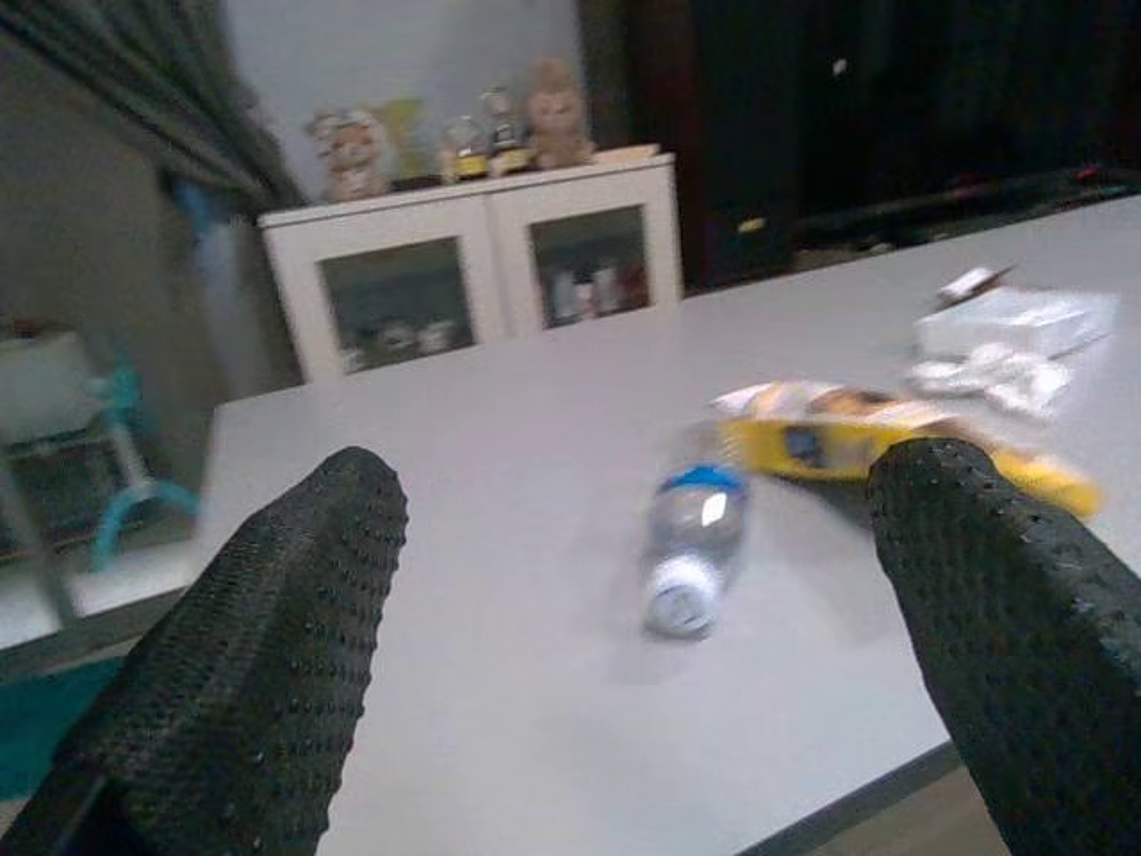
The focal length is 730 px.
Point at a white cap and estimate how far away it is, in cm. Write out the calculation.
Pixel: (687, 584)
Endpoints: (681, 636), (689, 554)
Span in the image = √((689 - 681)² + (636 - 554)²) = 82 px
Actual span ≈ 3.7 cm
Distance = focal length · actual span / span in the image = 730 · 3.7 / 82 = 32.9 cm
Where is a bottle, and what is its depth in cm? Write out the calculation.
Pixel: (703, 498)
Endpoints: (651, 522), (743, 535)
Span in the image = √((743 - 651)² + (535 - 522)²) = 93 px
Actual span ≈ 4.6 cm
Distance = focal length · actual span / span in the image = 730 · 4.6 / 93 = 36.1 cm
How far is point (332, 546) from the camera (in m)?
0.078
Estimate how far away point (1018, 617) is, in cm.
6.9
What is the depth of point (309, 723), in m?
0.070
